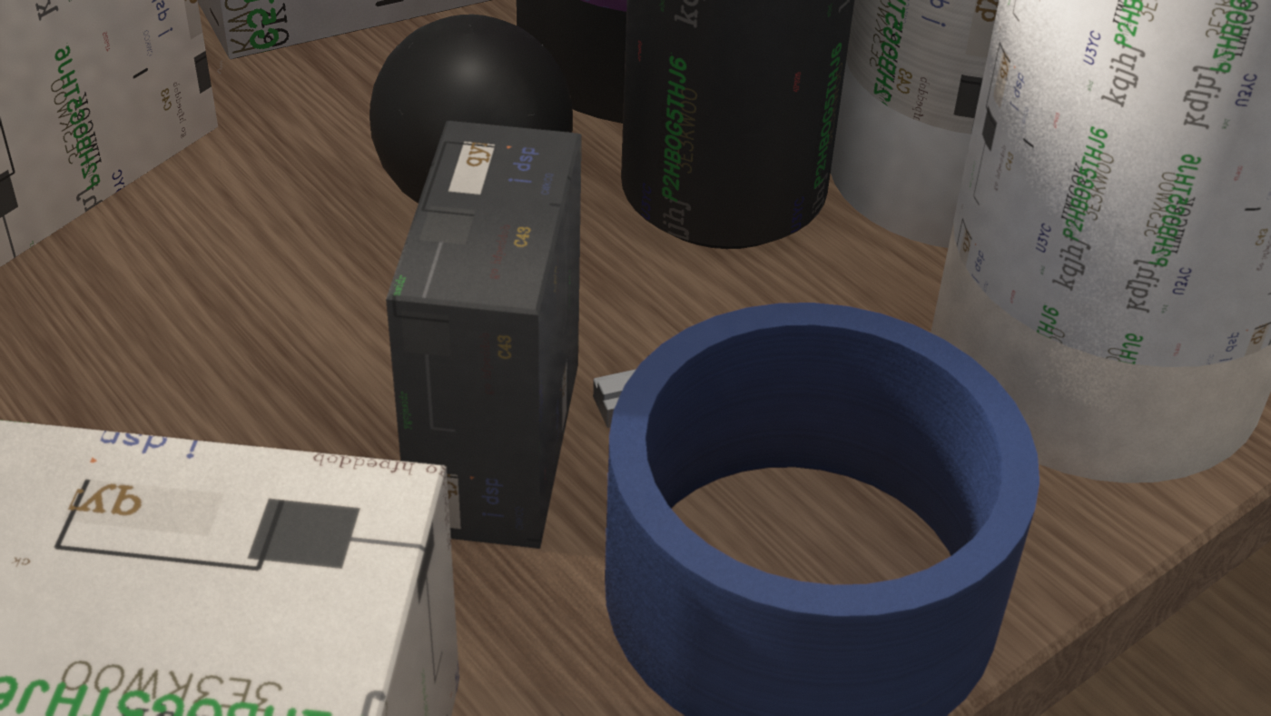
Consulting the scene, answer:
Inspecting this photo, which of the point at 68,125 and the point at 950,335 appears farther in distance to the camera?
the point at 68,125

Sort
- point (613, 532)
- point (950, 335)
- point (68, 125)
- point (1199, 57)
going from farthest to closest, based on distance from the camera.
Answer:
point (68, 125) > point (950, 335) > point (613, 532) > point (1199, 57)

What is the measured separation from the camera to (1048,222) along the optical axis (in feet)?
1.264

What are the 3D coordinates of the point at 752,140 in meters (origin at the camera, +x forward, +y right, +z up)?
(0.452, 0.031, 0.058)

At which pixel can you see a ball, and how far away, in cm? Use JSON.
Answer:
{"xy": [461, 88], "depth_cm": 45.0}

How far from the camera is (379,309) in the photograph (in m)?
0.462

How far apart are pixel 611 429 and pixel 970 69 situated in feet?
0.505

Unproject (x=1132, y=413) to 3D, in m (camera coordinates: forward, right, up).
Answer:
(0.408, 0.119, -0.013)

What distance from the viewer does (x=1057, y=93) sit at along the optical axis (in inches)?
14.42

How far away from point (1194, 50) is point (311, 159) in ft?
0.878

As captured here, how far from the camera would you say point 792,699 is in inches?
13.81

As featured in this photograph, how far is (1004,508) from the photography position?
0.352 m

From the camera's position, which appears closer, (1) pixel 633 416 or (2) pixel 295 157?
(1) pixel 633 416

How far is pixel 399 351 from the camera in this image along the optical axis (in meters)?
0.363

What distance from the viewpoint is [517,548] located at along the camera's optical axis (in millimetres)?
403

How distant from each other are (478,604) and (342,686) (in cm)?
10.3

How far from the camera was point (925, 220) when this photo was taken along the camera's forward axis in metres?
0.485

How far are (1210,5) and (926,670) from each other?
0.144m
